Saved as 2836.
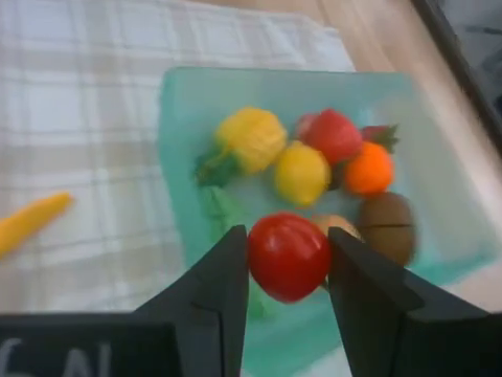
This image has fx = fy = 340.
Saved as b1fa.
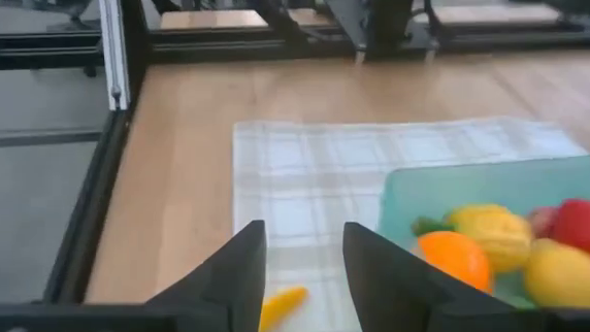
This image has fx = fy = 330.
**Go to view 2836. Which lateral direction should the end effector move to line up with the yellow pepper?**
left

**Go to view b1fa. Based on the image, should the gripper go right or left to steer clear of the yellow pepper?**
left

